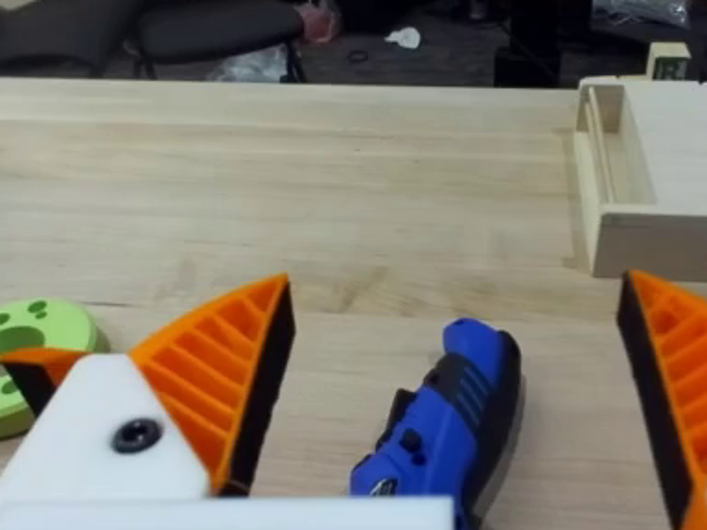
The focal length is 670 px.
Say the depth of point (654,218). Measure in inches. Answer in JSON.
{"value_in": 14.9}
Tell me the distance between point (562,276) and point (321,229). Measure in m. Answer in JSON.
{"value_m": 0.170}
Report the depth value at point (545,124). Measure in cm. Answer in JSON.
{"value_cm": 56.6}
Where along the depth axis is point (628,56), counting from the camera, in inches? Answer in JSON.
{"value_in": 102.7}
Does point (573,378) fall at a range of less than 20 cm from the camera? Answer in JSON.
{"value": false}
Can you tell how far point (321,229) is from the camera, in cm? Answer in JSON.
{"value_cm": 47.9}
